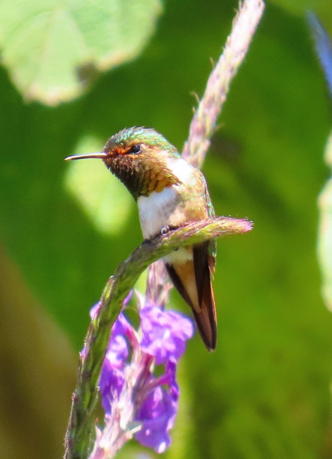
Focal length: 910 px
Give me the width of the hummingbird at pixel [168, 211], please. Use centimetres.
Something like 2.0 cm.
